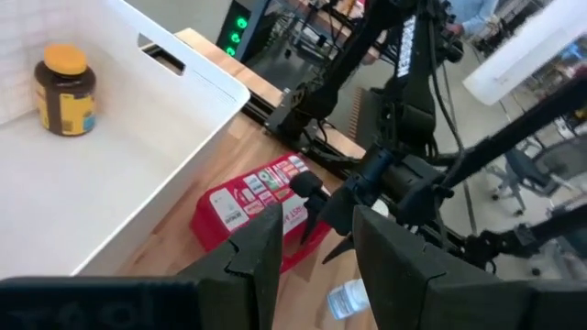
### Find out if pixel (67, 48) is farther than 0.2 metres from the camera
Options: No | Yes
Yes

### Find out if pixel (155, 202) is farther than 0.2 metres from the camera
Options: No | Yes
Yes

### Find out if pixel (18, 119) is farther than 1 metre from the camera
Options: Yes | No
No

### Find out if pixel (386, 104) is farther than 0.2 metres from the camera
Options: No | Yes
Yes

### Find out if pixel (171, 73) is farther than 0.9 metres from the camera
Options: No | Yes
No

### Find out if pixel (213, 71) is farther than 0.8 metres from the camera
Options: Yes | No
No

